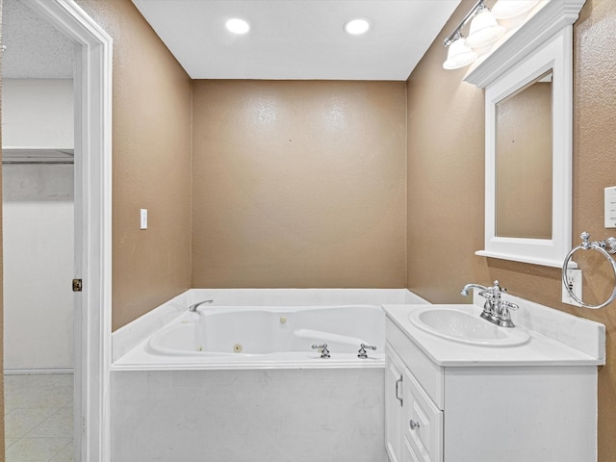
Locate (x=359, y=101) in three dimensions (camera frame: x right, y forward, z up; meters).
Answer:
(0.42, 2.91, 1.06)

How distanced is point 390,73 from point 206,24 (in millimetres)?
1415

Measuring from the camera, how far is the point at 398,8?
194 cm

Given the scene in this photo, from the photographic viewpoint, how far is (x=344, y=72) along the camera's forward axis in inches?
108

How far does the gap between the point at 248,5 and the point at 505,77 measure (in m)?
1.35

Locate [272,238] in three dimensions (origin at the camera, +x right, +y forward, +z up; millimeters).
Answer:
(-288, 2908, -59)

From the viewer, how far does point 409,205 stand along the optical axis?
2869 millimetres

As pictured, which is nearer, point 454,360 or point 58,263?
point 454,360

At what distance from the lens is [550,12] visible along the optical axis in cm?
117

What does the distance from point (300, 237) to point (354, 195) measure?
1.84ft

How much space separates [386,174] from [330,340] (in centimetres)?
140

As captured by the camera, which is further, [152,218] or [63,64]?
[63,64]

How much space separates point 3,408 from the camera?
3.47 ft

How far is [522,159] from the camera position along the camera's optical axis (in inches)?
56.8

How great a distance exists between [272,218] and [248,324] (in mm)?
866

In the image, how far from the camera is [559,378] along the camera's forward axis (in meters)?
1.03

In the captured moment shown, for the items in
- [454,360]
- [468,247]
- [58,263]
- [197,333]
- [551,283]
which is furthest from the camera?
[58,263]

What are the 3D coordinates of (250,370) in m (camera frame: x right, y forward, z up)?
(-0.28, 1.72, -0.67)

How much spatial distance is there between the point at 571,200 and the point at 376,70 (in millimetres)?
1943

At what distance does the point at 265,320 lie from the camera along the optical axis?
276 centimetres

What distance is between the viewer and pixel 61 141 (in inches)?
112

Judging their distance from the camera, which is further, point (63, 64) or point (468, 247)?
point (63, 64)

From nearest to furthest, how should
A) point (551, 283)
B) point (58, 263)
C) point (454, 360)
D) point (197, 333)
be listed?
1. point (454, 360)
2. point (551, 283)
3. point (197, 333)
4. point (58, 263)
